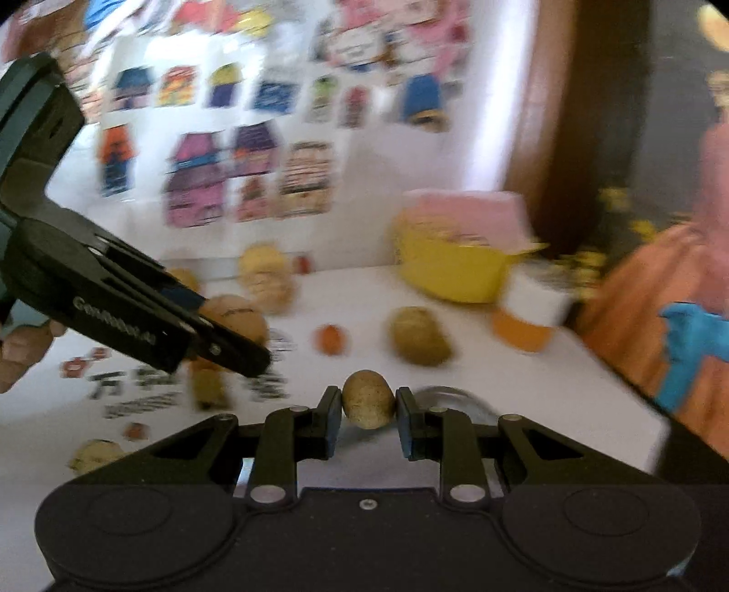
- From where the camera stands, is the spot at x=601, y=318 or the spot at x=86, y=319 closer?
- The spot at x=86, y=319.
- Going by depth from the camera, is the spot at x=321, y=430 the nearer one relative to the spot at x=254, y=222?
- Yes.
- Check if the spot at x=237, y=279 is closer to camera than the spot at x=377, y=385.
- No.
